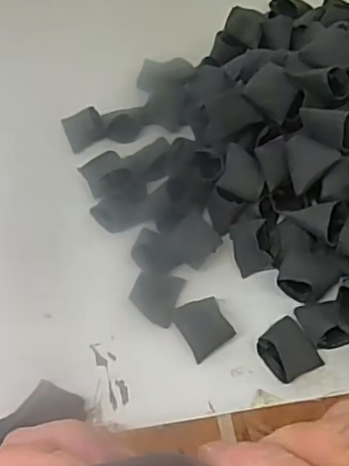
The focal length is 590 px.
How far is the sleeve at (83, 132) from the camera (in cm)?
55.1
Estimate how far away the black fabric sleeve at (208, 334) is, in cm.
43.3
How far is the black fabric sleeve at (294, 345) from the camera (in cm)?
41.2
